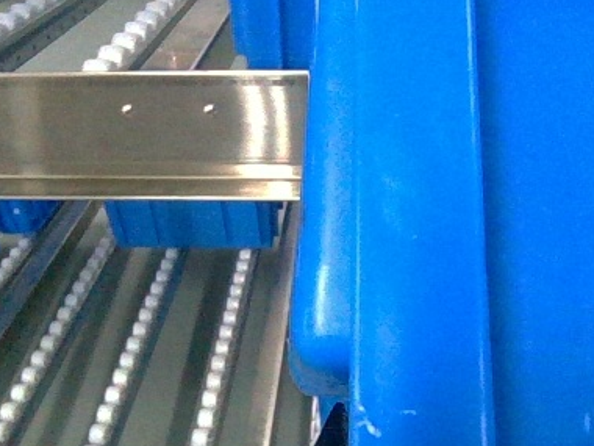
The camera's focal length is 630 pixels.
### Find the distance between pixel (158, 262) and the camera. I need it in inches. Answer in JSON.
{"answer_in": 47.7}

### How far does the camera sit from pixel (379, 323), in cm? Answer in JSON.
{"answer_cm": 6.8}

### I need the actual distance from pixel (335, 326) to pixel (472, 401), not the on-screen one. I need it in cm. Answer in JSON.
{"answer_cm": 1.7}

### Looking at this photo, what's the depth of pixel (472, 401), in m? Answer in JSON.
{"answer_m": 0.064}

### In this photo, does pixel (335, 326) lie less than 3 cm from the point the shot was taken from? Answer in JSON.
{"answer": false}

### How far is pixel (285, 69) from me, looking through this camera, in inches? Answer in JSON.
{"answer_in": 17.5}

